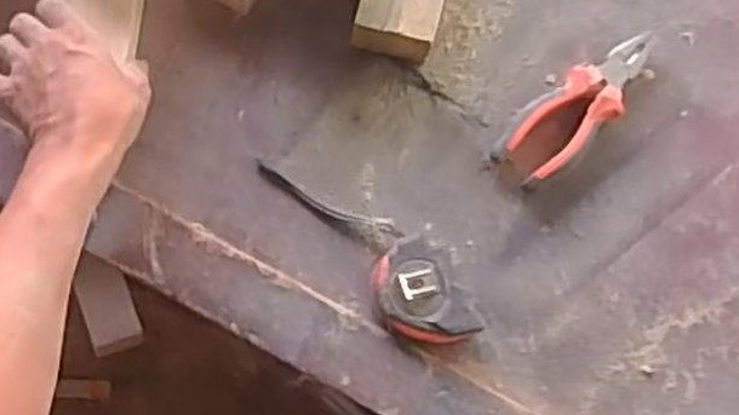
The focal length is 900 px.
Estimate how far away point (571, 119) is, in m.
0.694
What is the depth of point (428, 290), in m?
0.631
